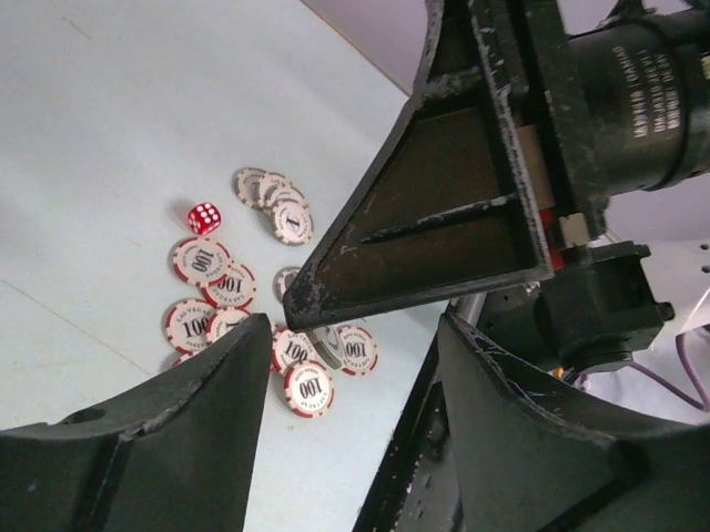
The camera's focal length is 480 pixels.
[request] What's the extra depth of point <42, 29> beyond point <547, 429>, in centimeters? Round it.
[reply] Relative to the camera, point <42, 29> is deeper than point <547, 429> by 30 centimetres.
[request] Looking at this photo, is point <198, 443> farther from the camera than point <276, 423>? (Y/N)
[reply] N
[request] Camera-to-point <703, 350> range, in centimeters? Round it.
[reply] Seen from the camera, point <703, 350> lies at a depth of 66 centimetres.
[request] How far into the scene is point <503, 146>, counting from the camera, in centimeters? Round it.
[reply] From the viewpoint of this photo, point <503, 146> is 13 centimetres away.
[request] Not the pixel distance, the real one: how far is point <547, 429> from point <276, 423>, in centimeters? Round it.
[reply] The distance of point <547, 429> from point <276, 423> is about 28 centimetres.
[request] Tell me the distance from the viewpoint to point <581, 88>. I need it in centimeters. Round it.
[reply] From the lens, point <581, 88> is about 14 centimetres away.
